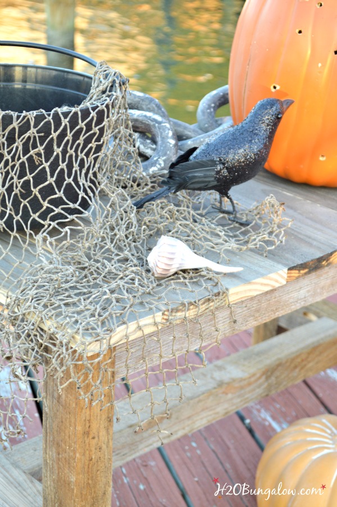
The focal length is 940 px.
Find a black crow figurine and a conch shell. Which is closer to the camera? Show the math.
Black crow figurine: pixel (225, 155), depth ~ 128.0 cm
Conch shell: pixel (180, 258), depth ~ 115.7 cm
Comparison: 115.7 < 128.0
Closer: conch shell
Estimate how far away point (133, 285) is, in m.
1.144
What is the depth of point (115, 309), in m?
1.112
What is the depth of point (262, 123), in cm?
131.5
